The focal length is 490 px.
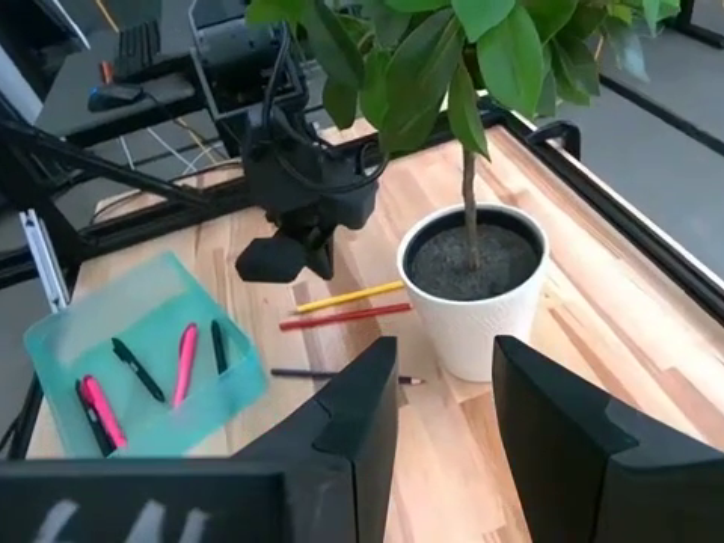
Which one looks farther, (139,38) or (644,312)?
(139,38)

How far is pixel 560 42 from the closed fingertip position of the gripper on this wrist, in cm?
18.0

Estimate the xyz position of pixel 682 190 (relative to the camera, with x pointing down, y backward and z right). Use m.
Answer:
(-0.333, -1.893, 1.319)

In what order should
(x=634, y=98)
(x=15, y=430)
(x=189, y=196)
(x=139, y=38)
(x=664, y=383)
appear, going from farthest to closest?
(x=634, y=98)
(x=139, y=38)
(x=189, y=196)
(x=15, y=430)
(x=664, y=383)

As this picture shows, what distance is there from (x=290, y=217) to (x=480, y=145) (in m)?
0.26

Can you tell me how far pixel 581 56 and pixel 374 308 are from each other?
0.41 metres

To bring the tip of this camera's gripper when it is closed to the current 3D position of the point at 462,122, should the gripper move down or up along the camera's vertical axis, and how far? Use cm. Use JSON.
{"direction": "up", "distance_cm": 9.0}

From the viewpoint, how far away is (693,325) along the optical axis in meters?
0.47

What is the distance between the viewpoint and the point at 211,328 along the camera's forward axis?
622mm

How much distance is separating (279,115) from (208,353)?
0.32 meters

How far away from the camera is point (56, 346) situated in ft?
2.06

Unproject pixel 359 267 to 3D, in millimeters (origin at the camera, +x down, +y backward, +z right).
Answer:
(-5, -653, -1)

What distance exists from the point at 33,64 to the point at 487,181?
12.220 ft

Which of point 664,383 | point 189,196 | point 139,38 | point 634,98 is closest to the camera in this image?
point 664,383

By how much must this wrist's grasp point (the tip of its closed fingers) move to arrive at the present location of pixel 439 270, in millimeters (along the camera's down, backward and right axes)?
(-19, -337, 52)

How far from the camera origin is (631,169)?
6.776ft

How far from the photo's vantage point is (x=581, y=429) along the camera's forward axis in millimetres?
63

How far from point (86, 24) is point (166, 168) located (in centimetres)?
141.6

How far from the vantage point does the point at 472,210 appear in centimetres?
38.7

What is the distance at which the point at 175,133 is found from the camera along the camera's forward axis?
9.990 ft

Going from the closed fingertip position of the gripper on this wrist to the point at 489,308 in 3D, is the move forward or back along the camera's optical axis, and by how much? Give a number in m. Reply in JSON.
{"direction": "forward", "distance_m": 0.273}

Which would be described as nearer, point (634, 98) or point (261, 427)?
point (261, 427)

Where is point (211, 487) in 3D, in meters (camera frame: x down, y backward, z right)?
(0.015, -0.035, -0.010)

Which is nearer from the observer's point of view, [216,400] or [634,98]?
[216,400]

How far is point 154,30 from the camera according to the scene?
53.28 inches

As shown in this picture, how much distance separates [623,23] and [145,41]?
139.2 cm

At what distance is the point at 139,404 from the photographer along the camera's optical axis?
56.9 centimetres
